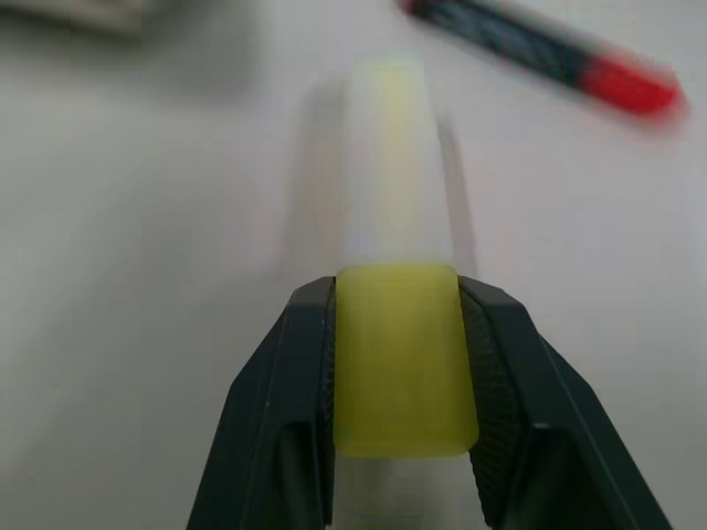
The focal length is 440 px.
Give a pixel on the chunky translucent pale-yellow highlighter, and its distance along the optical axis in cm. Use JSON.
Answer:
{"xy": [393, 277], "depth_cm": 8.8}

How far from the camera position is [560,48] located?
16.2 cm

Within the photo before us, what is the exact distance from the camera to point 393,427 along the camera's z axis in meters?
0.08

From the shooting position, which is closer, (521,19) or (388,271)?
(388,271)

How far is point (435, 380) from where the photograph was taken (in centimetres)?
7.7

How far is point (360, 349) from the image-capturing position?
8.0cm

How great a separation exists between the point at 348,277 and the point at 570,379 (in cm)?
4.4

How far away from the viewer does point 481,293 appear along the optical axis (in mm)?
81

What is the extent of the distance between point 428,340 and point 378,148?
0.162ft

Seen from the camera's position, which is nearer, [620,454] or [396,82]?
[620,454]

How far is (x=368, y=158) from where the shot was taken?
0.345 feet

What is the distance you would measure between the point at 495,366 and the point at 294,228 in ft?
0.23

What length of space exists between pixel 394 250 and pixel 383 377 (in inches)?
1.13

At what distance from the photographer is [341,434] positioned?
7.6 centimetres

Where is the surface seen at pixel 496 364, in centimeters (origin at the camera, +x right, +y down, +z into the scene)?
(2.3, 1.5, 6.7)

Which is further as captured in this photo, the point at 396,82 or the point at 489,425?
the point at 396,82

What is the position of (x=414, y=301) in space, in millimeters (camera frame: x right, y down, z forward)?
(13, 7, 84)

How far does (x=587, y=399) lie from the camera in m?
0.06
